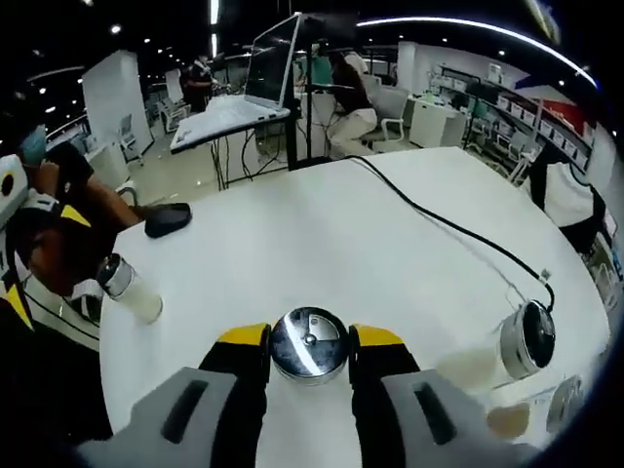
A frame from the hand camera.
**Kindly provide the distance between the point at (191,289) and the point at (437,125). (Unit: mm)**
~3476 millimeters

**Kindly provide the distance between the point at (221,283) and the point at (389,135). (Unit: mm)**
~1994 millimeters

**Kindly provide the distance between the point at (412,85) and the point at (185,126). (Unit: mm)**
~5751 millimeters

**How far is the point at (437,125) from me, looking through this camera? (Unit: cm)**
~238.0 centimeters

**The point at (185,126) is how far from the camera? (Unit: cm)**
~42.4 centimeters

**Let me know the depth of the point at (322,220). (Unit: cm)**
~31.8 centimeters

